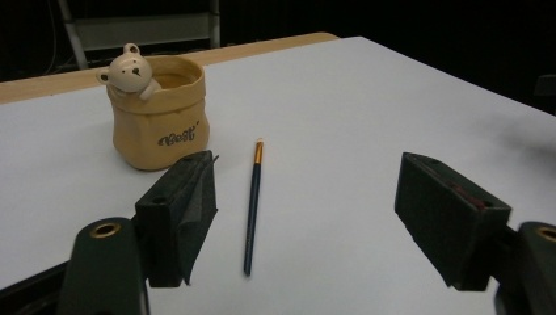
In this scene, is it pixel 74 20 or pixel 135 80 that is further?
pixel 74 20

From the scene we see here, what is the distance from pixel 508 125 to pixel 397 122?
0.182 m

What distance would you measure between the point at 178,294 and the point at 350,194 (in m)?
0.164

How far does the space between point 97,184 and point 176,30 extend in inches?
66.61

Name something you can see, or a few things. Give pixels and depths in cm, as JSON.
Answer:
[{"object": "paintbrush", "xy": [253, 204], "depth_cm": 23.3}]

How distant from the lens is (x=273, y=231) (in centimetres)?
21.9

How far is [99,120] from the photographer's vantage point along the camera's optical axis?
30.0 cm

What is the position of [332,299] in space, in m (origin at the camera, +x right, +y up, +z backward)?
(0.036, -0.093, -0.184)

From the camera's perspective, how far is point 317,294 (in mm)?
186

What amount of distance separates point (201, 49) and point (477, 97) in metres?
2.046

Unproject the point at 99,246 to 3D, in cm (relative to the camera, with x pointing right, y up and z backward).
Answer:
(-3.8, -1.9, -6.0)

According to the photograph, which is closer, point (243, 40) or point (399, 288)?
point (399, 288)

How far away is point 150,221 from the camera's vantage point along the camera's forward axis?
0.224 ft

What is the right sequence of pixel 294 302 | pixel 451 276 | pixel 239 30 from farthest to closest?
pixel 239 30
pixel 294 302
pixel 451 276

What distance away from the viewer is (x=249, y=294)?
0.589ft

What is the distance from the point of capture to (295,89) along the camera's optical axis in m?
0.413

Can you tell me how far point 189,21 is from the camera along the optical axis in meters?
1.698

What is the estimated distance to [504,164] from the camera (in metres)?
0.334
